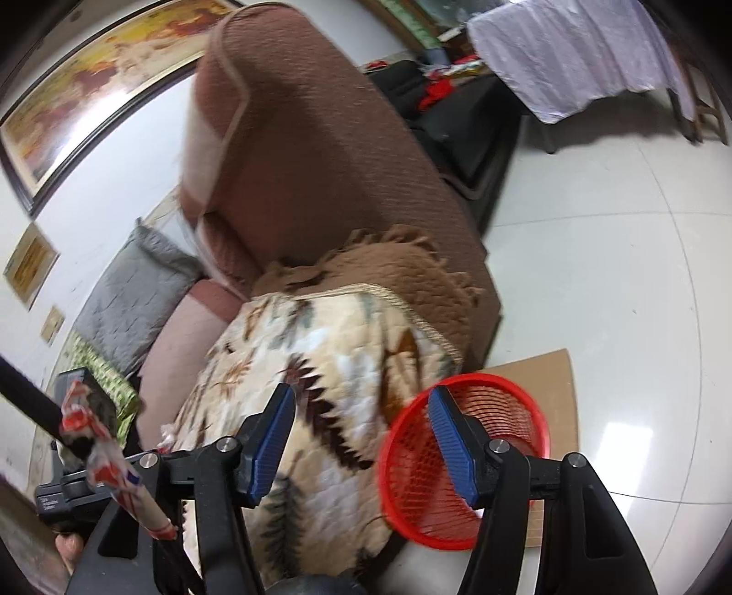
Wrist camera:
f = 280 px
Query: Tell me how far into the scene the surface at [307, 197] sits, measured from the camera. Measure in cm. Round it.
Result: Around 50 cm.
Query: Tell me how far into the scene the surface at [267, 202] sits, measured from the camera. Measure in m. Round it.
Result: Around 0.60 m.
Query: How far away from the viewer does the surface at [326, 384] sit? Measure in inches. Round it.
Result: Around 13 in.
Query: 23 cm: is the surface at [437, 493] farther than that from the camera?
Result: Yes.
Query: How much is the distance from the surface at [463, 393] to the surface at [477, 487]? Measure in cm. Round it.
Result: Around 30 cm.
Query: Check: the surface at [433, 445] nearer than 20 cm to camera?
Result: No.
